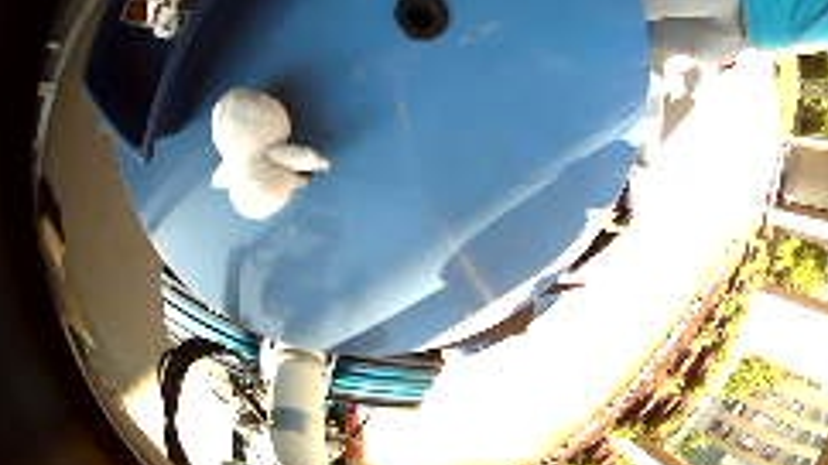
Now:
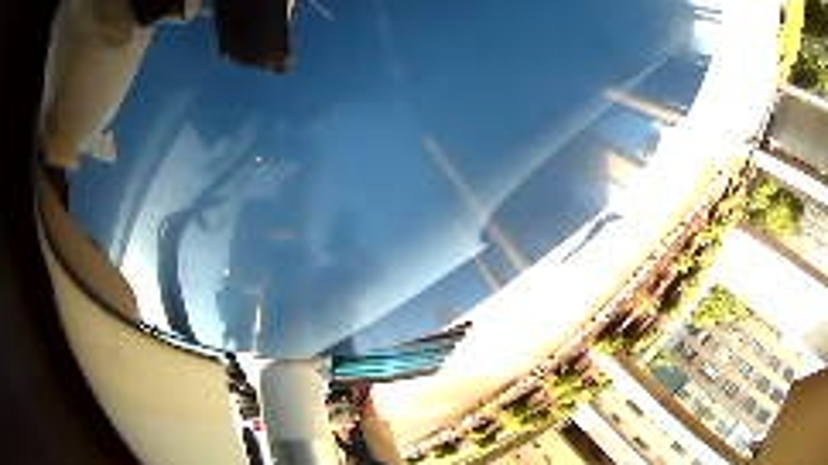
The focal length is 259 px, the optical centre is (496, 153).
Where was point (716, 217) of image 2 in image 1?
[737, 285]
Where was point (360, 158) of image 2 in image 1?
[376, 226]
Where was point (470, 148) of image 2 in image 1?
[430, 226]
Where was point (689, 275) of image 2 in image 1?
[714, 349]
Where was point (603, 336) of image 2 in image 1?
[623, 422]
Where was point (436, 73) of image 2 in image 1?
[412, 189]
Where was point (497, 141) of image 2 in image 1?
[446, 223]
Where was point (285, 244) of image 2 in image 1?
[331, 266]
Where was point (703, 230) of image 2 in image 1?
[724, 301]
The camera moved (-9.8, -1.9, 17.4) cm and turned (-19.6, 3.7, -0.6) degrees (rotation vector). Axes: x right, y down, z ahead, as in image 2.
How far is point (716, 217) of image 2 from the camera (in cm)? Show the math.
Same point in image 1: (737, 285)
Lens distortion: too large to triangulate
Depth by eye ~ 463.0 cm
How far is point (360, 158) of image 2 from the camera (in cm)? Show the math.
Same point in image 1: (376, 226)
Lens distortion: too large to triangulate
Depth by eye ~ 15.0 cm
